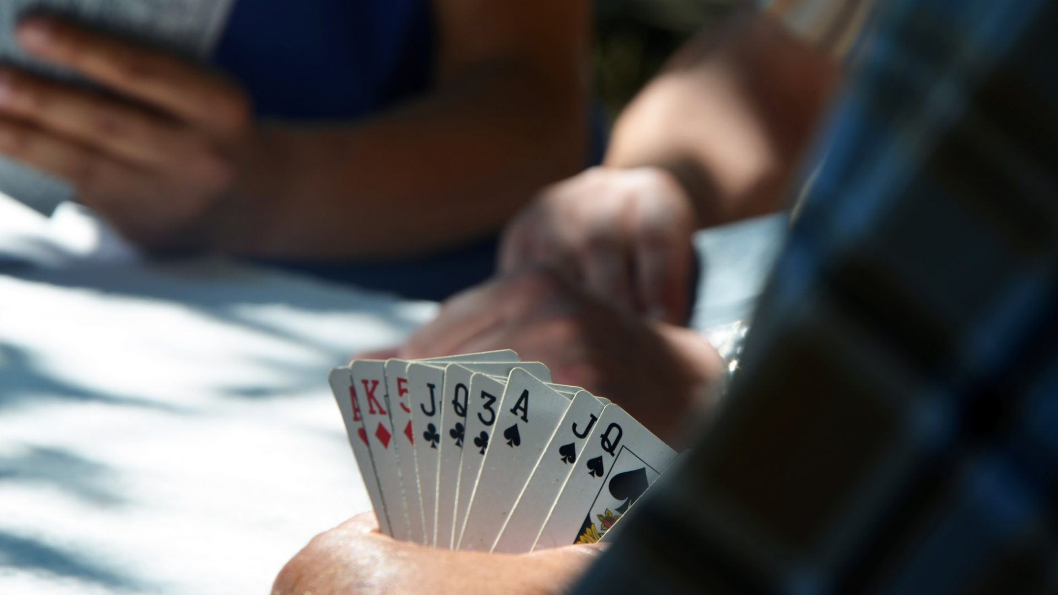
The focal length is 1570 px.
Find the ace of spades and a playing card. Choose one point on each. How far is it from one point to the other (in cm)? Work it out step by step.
Ace of spades: pixel (512, 456), depth: about 61.3 cm
Playing card: pixel (459, 434), depth: about 61.9 cm
Difference in the image plane: about 2.3 cm
Depth difference = 61.9 - 61.3 = 0.6 cm
Total distance = sqrt(difference in the image plane^2 + depth difference^2) = sqrt(2.3^2 + 0.6^2) = 2.4 cm
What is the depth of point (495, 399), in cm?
61.1
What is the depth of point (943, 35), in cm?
39.7
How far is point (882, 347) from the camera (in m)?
0.394
